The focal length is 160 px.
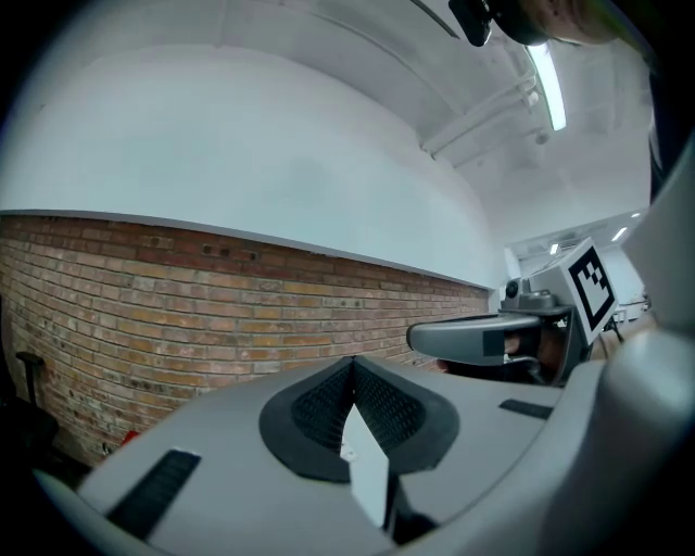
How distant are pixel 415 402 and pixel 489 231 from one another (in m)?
3.403

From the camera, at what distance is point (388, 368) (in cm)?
8.4

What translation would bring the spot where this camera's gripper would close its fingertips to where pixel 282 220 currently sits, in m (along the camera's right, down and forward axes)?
(-0.262, -0.264, 0.471)

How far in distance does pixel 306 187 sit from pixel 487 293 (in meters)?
2.853

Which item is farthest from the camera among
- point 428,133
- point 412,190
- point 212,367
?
point 428,133

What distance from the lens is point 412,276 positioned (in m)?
1.144

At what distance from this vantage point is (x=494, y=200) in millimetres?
2184

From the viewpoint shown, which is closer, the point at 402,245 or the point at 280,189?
the point at 280,189

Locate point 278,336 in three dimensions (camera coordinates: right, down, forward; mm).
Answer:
(-300, 252, 639)

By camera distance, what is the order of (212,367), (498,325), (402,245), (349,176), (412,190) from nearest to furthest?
1. (498,325)
2. (212,367)
3. (349,176)
4. (402,245)
5. (412,190)

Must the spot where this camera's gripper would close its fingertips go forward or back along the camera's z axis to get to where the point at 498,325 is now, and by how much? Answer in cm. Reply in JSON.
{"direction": "back", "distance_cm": 2.0}

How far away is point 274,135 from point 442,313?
1690 mm

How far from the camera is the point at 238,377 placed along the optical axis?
0.520 m

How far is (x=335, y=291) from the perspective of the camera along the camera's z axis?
81.1 cm

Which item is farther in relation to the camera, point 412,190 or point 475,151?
point 475,151

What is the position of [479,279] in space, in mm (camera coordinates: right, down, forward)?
(1473, 37, 1588)

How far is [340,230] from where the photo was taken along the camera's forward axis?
71.1 cm

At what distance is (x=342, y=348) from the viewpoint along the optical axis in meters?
0.782

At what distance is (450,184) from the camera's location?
5.260ft

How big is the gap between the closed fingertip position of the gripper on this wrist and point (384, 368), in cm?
2.8

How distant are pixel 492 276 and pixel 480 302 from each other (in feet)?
1.524

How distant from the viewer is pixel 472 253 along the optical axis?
1583 mm

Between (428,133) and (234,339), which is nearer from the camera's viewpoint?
(234,339)

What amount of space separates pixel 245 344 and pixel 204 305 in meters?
0.223

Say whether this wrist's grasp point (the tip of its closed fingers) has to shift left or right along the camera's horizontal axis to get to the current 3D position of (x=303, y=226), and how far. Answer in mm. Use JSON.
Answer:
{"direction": "left", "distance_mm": 191}

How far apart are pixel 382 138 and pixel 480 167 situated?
1.787m

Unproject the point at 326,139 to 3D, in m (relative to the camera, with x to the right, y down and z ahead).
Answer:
(-0.131, -0.763, 0.754)
